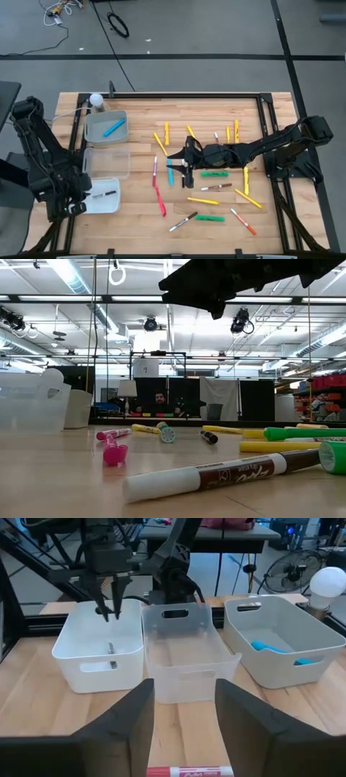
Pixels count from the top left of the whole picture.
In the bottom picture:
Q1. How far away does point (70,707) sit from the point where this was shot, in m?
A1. It's about 0.359 meters away.

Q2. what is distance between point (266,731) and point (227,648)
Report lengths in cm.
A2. I get 43.7 centimeters.

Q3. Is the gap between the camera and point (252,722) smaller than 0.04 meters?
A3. no

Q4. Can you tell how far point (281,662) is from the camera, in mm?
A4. Depth: 360 millimeters.

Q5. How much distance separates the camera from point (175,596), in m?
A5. Its depth is about 0.507 meters.

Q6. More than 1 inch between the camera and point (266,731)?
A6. yes

